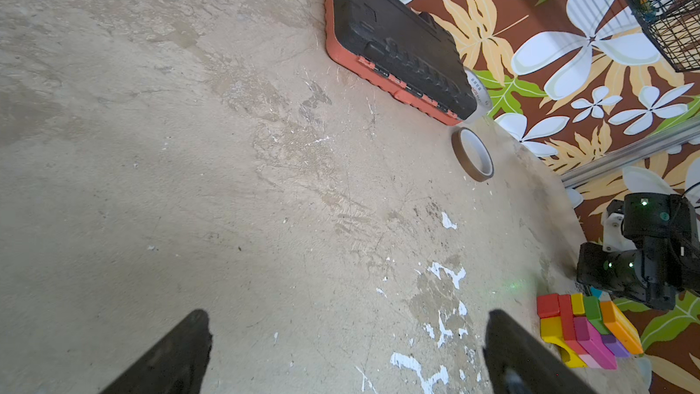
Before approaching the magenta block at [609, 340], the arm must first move 32.2 cm to the right and 25.4 cm down.
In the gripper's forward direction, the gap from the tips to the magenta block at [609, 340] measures 16.2 cm.
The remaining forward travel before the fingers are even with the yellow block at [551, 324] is 19.9 cm.
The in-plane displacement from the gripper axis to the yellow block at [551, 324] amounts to 28.1 cm to the right and 27.6 cm down.
